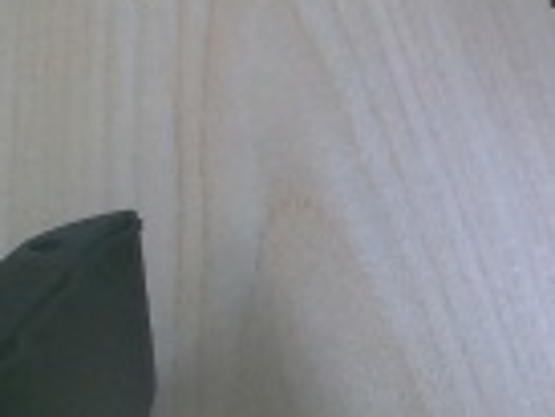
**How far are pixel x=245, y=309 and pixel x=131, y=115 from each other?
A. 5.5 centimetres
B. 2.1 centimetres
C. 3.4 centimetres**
C.

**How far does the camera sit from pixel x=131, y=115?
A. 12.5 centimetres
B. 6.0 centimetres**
A.

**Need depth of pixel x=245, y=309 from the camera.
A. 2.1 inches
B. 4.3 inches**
B.

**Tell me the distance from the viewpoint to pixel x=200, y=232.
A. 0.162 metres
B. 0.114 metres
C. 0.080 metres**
B.

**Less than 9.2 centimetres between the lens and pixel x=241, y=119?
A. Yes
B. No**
B.

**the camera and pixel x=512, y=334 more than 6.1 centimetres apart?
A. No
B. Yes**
B.

